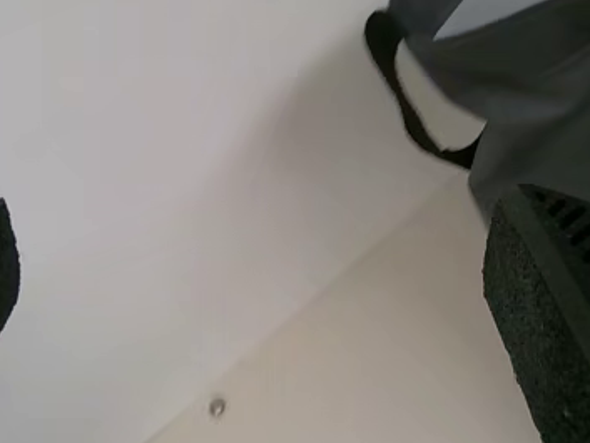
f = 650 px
Could you estimate how far point (x=107, y=166) is from the camera?
A. 1.11 m
B. 0.65 m
C. 0.38 m
D. 1.90 m
-> C.
I'd like the distance from the camera to point (x=206, y=134).
A. 0.40 m
B. 0.25 m
C. 0.66 m
D. 1.07 m
-> A.
Which is further into the scene, point (x=151, y=280) or point (x=206, y=56)?
A. point (x=151, y=280)
B. point (x=206, y=56)
-> A.
Depth check: which is nearer the camera, point (x=37, y=229) or point (x=216, y=428)?
A. point (x=216, y=428)
B. point (x=37, y=229)
-> B.
Estimate how far from the lens point (x=52, y=99) is.
A. 0.15 m
B. 0.33 m
-> B.
